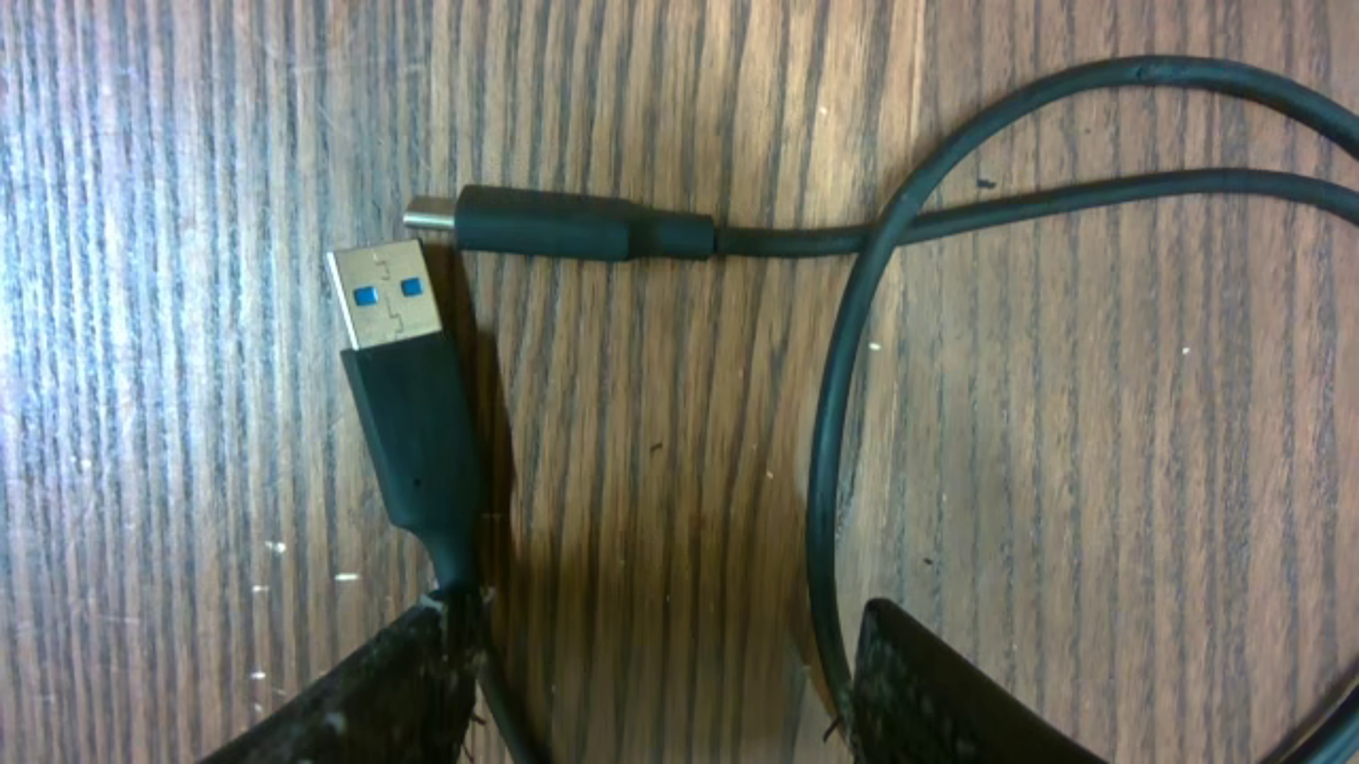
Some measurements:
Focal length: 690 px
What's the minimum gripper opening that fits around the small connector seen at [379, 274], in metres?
0.011 metres
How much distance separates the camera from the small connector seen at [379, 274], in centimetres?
9.3 centimetres
